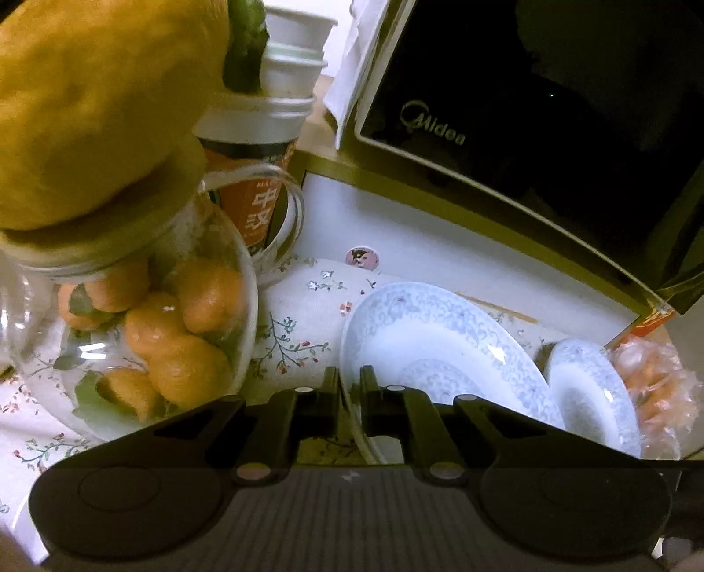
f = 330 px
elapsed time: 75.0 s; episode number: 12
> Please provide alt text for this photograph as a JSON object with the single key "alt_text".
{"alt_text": "A black gripper in front of blue-and-white dishes on a floral tablecloth, beside a clear container of orange fruit and below a Midea appliance."}
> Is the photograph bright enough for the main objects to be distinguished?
Yes, the lighting is sufficient for the main objects to be distinguished clearly.
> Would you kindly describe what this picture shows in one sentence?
The picture shows a black gripper reaching towards patterned dishes on a floral-covered surface, with a transparent container of orange fruit and stacked cups to the left and a dark-fronted Midea appliance at the upper right.
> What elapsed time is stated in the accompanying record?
The stated elapsed time is 75.0 s.
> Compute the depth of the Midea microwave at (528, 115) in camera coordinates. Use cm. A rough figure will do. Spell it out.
fourteen centimetres
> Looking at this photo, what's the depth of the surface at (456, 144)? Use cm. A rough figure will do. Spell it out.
sixteen centimetres
